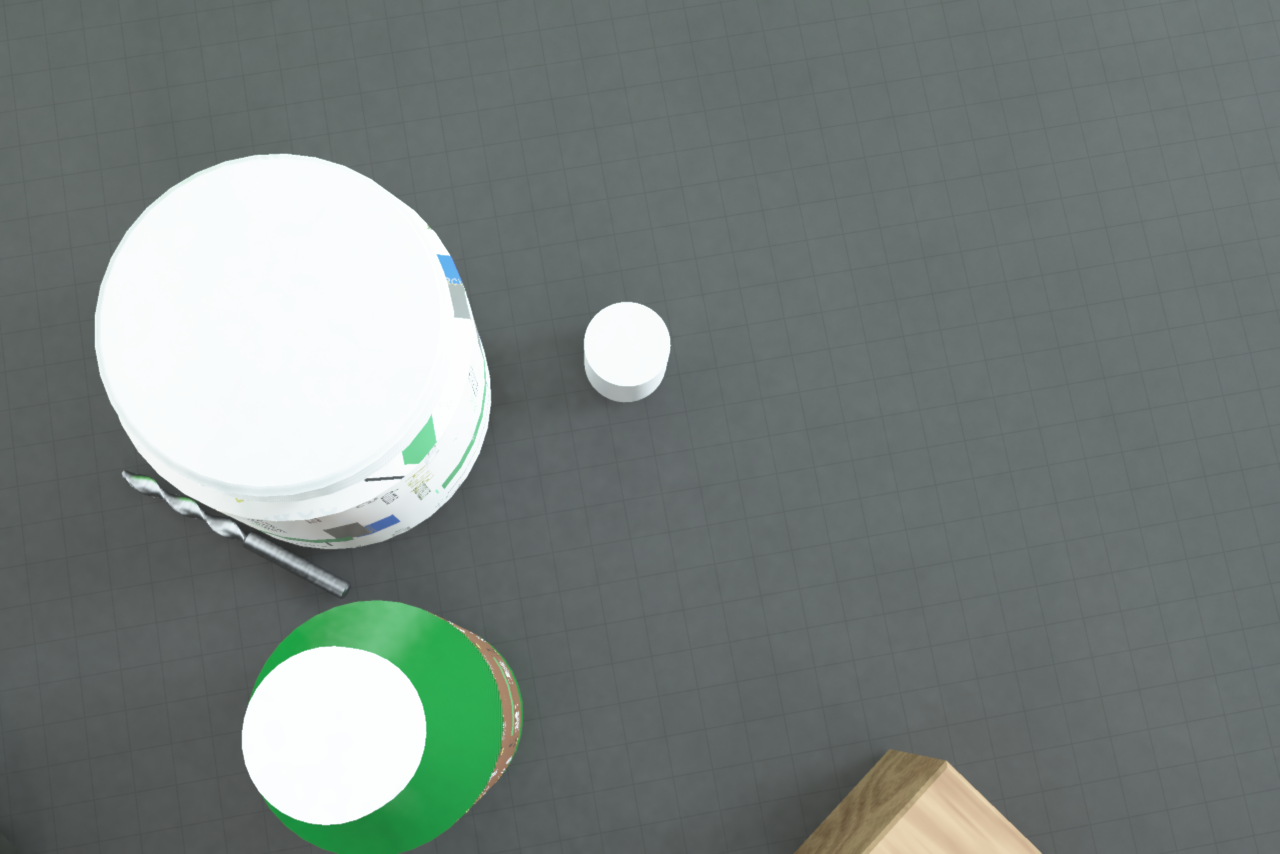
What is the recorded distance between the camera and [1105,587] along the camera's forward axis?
0.43m

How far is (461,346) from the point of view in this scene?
0.35 metres

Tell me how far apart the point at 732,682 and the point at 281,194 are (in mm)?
186

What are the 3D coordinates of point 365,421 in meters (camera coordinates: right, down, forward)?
(-0.062, -0.001, 0.330)

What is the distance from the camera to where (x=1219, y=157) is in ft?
1.48

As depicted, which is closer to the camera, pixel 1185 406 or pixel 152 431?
pixel 152 431

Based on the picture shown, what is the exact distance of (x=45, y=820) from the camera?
0.41 metres

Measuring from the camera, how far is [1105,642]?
16.67 inches

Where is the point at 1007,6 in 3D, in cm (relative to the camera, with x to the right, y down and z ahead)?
(11.5, -13.2, 45.7)

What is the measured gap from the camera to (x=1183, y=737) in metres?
0.42

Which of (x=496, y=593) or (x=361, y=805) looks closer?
(x=361, y=805)

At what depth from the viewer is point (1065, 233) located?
17.52 inches

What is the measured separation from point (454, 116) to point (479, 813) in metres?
0.21

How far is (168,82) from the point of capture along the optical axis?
444 millimetres

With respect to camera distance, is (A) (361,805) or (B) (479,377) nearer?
(A) (361,805)

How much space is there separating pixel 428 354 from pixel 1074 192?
221 millimetres

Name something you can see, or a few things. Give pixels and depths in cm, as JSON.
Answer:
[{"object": "bottle", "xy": [379, 727], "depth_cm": 25.2}]

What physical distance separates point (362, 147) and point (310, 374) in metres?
0.13
